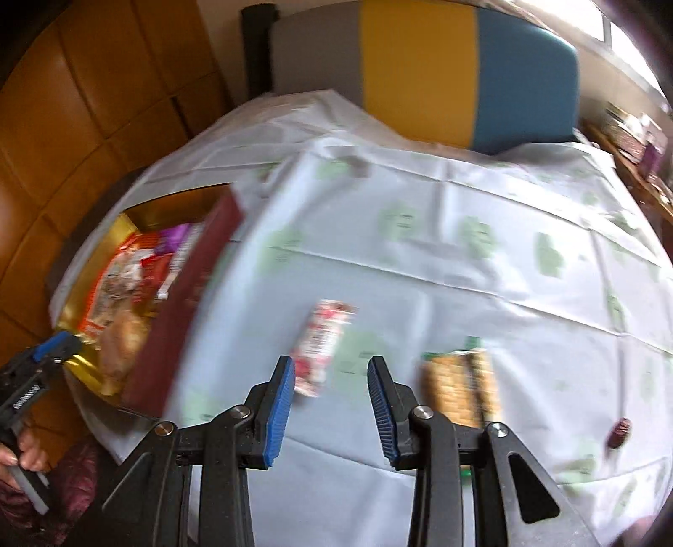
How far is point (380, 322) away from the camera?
0.204 meters

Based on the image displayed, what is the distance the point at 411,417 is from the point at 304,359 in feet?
0.387

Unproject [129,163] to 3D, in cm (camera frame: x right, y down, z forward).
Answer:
(-83.4, -54.1, 72.6)

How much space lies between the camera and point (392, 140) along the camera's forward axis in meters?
0.656

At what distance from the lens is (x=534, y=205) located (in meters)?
0.249

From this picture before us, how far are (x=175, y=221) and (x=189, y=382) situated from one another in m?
0.260

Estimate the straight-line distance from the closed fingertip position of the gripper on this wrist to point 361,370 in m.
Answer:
0.063

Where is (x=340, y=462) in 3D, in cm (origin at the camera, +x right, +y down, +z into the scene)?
(0.7, 11.5, 15.0)

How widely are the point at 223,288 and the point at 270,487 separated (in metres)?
0.178

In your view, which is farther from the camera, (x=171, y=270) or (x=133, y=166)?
(x=133, y=166)

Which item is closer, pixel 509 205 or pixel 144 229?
pixel 509 205

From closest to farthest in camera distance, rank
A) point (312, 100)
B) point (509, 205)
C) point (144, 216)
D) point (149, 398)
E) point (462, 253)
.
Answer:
1. point (149, 398)
2. point (462, 253)
3. point (509, 205)
4. point (144, 216)
5. point (312, 100)

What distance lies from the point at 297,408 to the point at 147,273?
0.670 feet

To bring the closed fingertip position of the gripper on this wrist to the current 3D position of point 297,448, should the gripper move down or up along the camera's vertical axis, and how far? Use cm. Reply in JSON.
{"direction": "down", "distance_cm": 7.3}

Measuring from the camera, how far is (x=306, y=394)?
0.169 m

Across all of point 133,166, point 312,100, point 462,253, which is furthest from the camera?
point 133,166

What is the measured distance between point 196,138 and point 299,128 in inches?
16.07

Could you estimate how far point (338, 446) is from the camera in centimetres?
15.6

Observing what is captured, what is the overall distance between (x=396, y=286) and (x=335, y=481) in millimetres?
164

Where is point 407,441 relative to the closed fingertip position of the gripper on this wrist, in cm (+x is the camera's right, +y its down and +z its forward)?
(2.2, 0.7, -6.4)

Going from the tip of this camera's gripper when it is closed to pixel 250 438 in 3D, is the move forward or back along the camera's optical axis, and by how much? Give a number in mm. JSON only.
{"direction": "back", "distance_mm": 62}

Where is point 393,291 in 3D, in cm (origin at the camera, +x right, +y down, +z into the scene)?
(5.4, -0.2, 21.7)

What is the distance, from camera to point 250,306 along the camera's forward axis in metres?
0.226

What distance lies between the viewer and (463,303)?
201 millimetres

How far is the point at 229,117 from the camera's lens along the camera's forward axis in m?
0.648

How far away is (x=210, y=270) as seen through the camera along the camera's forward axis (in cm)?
25.0

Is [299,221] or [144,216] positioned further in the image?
[144,216]
